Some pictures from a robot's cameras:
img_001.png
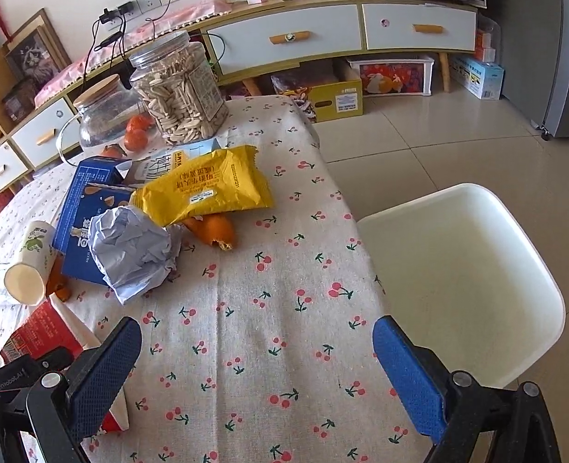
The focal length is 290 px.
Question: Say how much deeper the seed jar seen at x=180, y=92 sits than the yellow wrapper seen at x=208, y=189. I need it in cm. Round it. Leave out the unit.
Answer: 6

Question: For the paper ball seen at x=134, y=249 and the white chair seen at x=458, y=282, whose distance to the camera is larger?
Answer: white chair

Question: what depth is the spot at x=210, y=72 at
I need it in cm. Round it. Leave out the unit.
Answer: 34

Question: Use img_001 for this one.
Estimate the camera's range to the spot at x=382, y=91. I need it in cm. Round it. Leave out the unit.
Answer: 93

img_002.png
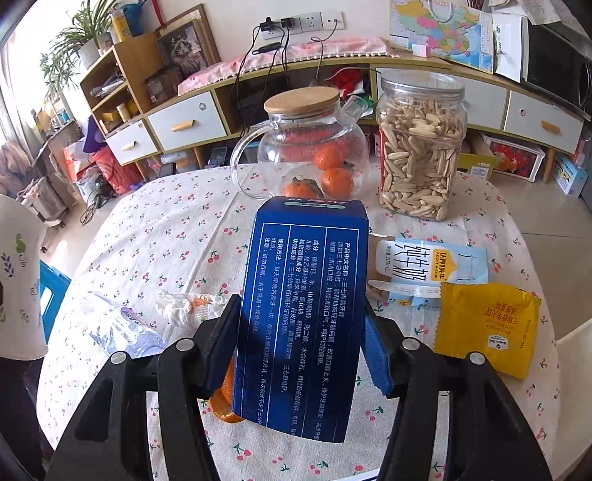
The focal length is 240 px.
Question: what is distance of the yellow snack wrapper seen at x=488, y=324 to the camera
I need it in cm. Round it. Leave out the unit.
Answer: 13

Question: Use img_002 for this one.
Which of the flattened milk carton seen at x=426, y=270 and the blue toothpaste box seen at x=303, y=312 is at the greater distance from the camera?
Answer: flattened milk carton

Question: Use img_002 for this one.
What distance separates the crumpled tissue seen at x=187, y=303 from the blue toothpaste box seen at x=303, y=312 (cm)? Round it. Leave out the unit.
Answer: 14

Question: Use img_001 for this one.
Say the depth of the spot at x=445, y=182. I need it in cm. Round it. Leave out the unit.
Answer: 65

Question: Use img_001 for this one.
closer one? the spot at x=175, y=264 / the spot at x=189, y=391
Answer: spot at x=189, y=391

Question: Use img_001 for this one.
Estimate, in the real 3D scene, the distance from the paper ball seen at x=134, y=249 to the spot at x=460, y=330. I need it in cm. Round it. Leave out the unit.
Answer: 44

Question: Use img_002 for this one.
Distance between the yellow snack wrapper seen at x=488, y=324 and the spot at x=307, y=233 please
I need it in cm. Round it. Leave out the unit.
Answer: 15

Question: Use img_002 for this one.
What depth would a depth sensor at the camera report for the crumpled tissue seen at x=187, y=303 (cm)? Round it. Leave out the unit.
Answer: 20

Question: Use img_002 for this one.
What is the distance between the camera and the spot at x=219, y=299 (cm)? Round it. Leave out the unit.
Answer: 20

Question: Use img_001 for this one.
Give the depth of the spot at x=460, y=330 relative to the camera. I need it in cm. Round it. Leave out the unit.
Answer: 36

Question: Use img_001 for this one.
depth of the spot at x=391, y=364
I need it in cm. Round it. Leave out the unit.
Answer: 9

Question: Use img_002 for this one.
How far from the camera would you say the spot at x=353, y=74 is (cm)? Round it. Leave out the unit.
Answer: 61

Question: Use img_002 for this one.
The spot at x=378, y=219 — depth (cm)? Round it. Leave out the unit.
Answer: 25

